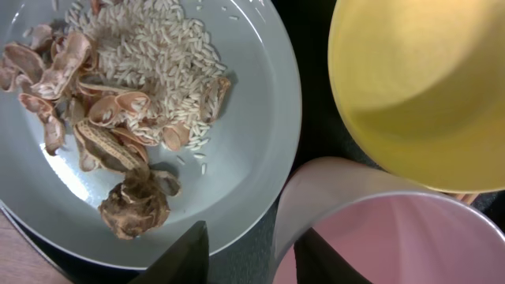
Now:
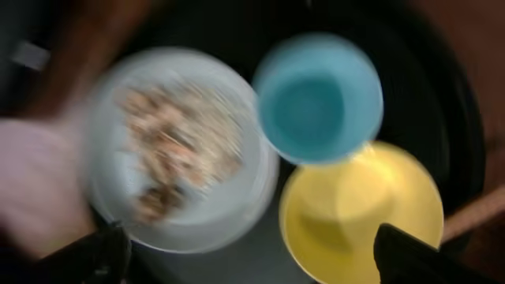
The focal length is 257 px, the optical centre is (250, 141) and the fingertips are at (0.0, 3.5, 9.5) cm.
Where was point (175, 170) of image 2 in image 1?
[137, 138]
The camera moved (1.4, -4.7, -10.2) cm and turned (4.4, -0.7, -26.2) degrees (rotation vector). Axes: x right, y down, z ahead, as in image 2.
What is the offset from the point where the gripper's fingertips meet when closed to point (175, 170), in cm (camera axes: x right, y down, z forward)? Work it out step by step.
In image 1: (137, 138)
Lens distortion: small
Without the rotation = (137, 138) rotated by (-4.4, 0.7, 26.2) degrees = (150, 109)
Parallax in y = 109 − 170 = -61 px
Pixels from centre = 109 − 141 = -32 px
Depth = (focal length × move down − pixels from centre × move ahead) / parallax = (257 × (-4.7) − (-32) × (-10.2)) / (-61) = (-1207.9 − 326.4) / (-61) = -1534.3 / (-61) = 25.2 cm
Right of the camera = (x − centre x) × depth / focal length = (175 − 250) × 25.2 / 257 = -7.4 cm
Down from the camera = (y − centre y) × depth / focal length = (170 − 141) × 25.2 / 257 = 2.8 cm
From the fingertips = (right, down, depth) − fingertips = (-7.4, 2.8, 25.2) − (0.0, 3.5, 9.5) = (-7.4, -0.7, 15.7) cm
Would the fingertips close on that exact spot? no
